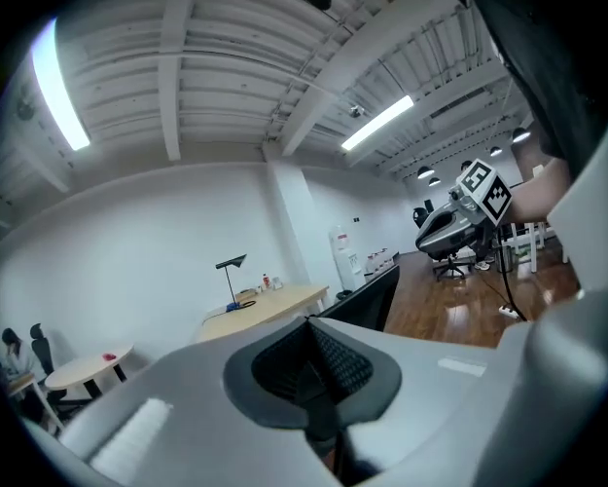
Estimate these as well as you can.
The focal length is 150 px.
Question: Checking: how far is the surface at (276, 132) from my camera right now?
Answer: 80.8 inches.

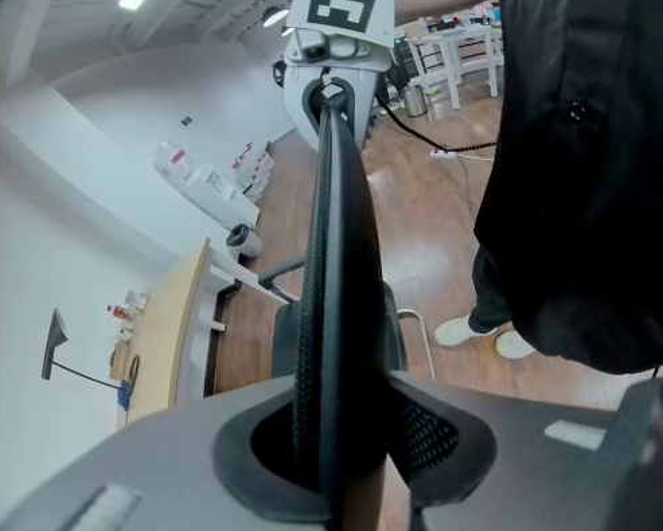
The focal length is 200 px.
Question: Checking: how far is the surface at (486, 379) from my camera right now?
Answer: 26.0 inches.

